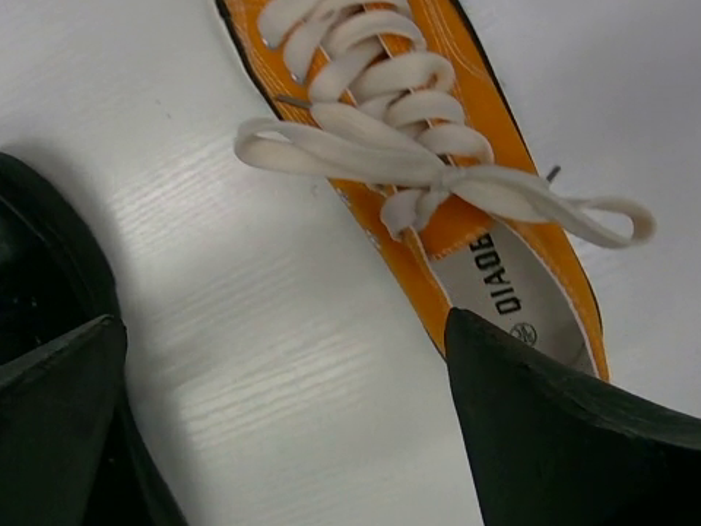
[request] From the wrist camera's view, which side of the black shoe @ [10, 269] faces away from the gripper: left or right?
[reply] left
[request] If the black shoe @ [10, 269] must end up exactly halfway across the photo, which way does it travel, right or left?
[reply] right
